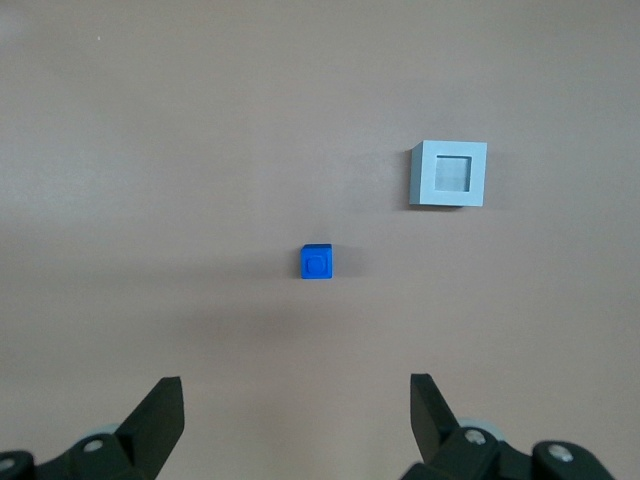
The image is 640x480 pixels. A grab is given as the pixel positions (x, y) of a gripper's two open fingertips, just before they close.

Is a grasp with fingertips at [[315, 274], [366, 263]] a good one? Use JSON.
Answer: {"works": false, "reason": "finger_hits_object"}

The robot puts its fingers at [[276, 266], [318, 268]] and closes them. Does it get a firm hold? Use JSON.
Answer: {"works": false, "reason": "finger_hits_object"}

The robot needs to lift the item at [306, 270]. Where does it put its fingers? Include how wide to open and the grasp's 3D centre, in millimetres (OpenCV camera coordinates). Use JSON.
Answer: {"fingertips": [[296, 260], [339, 261]], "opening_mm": 65, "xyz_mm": [-10, 31, 592]}

